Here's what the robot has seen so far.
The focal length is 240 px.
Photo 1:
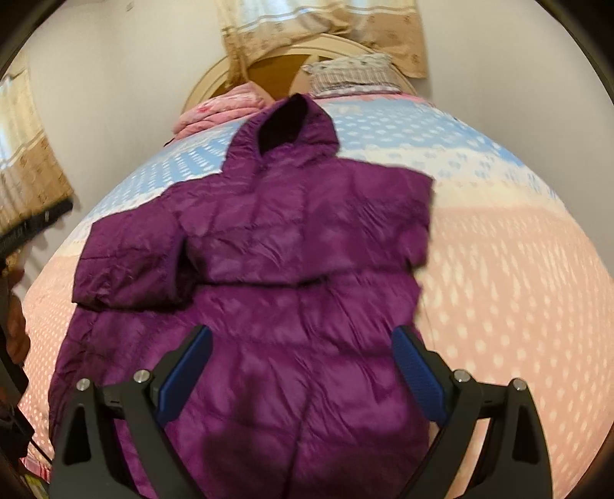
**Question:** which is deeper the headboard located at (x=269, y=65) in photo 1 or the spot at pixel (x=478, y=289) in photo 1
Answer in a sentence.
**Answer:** The headboard located at (x=269, y=65) in photo 1, it's more distant.

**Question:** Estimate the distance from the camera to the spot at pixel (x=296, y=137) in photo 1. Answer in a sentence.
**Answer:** It's roughly 46.5 centimeters from the lens.

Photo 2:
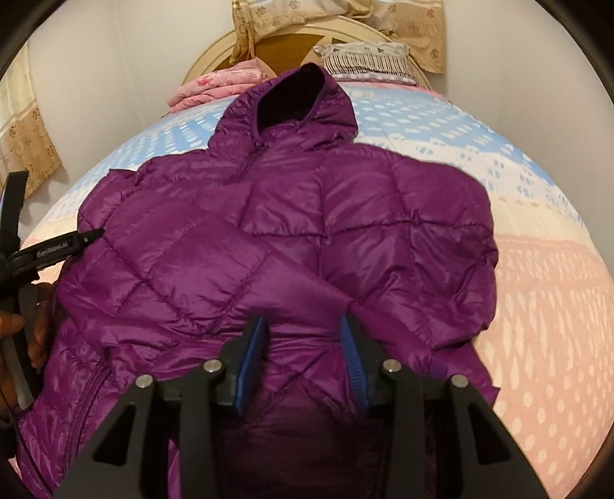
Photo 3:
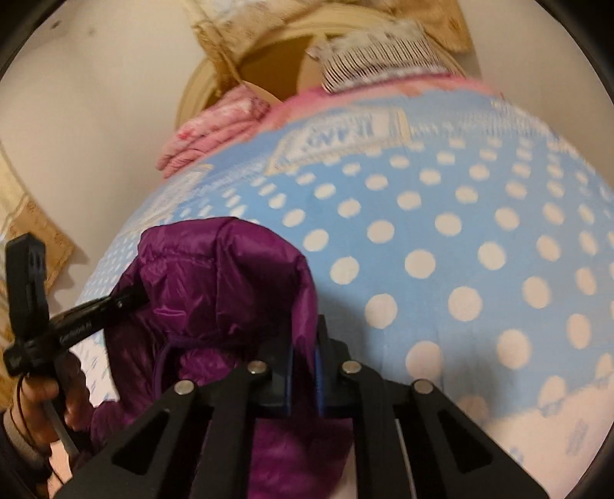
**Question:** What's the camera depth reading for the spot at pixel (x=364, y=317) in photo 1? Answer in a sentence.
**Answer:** I'd say 15.2 centimeters.

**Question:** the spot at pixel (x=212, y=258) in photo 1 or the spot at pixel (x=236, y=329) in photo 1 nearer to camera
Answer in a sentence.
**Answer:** The spot at pixel (x=236, y=329) in photo 1 sits closer.

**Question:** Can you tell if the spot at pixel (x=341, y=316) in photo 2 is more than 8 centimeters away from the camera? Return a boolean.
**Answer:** true

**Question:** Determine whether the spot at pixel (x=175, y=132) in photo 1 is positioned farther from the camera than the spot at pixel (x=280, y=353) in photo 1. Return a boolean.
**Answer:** true

